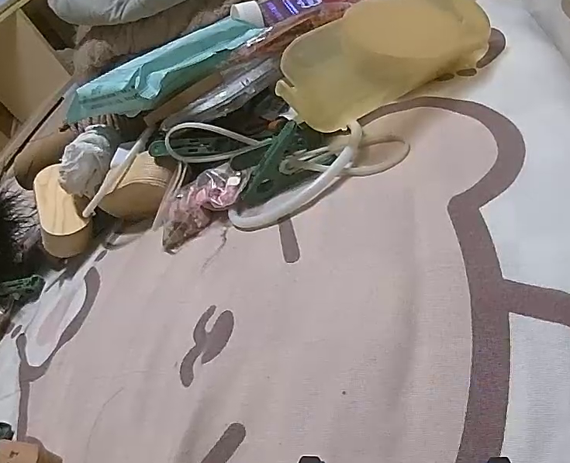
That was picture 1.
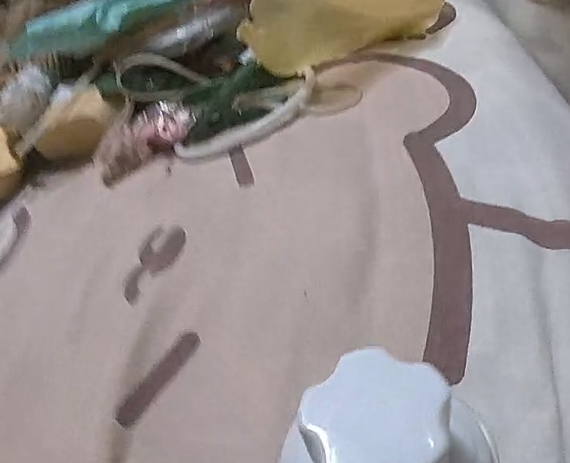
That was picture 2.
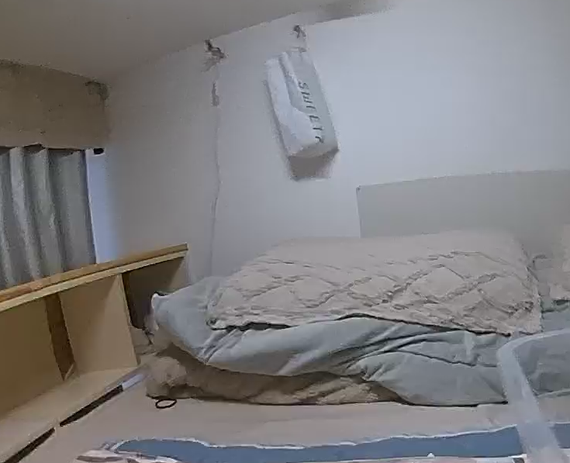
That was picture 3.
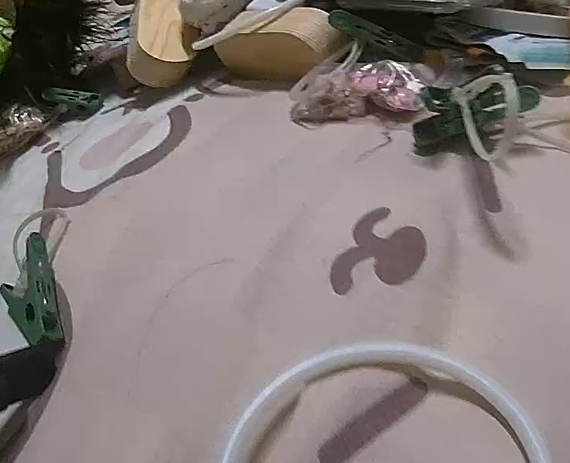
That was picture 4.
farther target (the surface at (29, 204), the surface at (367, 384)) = the surface at (29, 204)
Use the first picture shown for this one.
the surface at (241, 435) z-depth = 14.7 centimeters
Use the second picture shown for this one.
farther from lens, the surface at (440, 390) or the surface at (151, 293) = the surface at (151, 293)
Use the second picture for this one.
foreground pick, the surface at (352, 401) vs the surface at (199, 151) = the surface at (352, 401)
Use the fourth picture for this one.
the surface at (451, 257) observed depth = 14.2 centimeters
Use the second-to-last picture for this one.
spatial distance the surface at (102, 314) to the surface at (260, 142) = 65.2 centimeters
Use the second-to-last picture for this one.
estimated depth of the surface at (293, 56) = 130.1 centimeters
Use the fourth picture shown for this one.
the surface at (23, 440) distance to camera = 13.7 centimeters
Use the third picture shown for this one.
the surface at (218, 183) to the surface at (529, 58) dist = 96.4 centimeters
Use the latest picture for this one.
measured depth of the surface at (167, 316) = 15.5 centimeters
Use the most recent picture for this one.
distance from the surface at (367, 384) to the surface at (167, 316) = 7.2 centimeters
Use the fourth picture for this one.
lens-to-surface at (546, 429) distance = 9.6 centimeters
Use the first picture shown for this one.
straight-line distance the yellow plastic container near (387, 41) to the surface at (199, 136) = 12.0 centimeters
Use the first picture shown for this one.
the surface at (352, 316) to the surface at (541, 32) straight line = 21.5 centimeters
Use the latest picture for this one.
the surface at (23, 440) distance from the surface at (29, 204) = 15.8 centimeters
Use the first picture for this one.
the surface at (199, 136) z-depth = 28.4 centimeters
